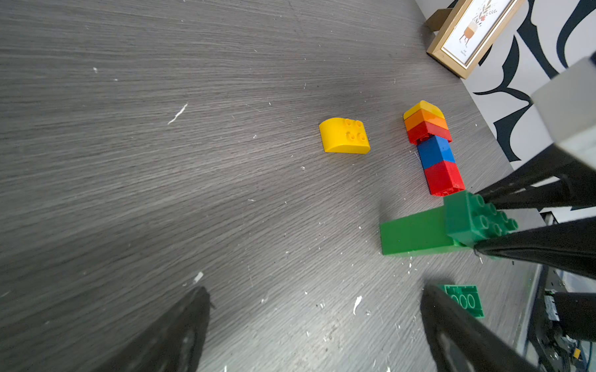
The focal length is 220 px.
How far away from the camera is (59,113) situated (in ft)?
0.474

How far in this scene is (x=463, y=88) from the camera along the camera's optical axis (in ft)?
1.797

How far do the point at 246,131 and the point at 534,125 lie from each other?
717mm

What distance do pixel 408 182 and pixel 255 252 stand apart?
220 mm

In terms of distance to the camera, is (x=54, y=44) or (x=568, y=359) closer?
(x=54, y=44)

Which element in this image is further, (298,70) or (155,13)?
(298,70)

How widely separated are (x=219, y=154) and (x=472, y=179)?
0.439 meters

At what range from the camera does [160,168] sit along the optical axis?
0.160m

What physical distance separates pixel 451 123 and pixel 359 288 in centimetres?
39.9

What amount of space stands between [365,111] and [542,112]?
0.708ft

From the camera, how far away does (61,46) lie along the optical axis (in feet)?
0.512

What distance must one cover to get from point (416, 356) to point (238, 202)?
0.211 m

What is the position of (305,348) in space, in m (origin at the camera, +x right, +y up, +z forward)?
(0.006, -0.110, 0.166)

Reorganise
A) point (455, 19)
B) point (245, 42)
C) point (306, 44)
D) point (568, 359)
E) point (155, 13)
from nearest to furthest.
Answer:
1. point (155, 13)
2. point (245, 42)
3. point (306, 44)
4. point (568, 359)
5. point (455, 19)

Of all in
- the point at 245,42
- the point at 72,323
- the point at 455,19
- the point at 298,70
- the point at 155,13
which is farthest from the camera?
the point at 455,19

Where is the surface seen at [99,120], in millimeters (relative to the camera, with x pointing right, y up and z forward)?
(-130, 41, 153)

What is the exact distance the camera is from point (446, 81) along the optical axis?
1.643ft

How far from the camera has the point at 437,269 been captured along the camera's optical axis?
0.859 ft

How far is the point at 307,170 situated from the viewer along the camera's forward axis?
219 millimetres

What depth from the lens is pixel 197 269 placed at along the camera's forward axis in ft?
0.497

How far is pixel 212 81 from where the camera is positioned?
20.1 cm

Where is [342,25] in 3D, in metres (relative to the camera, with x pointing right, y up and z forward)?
(0.073, 0.247, 0.348)
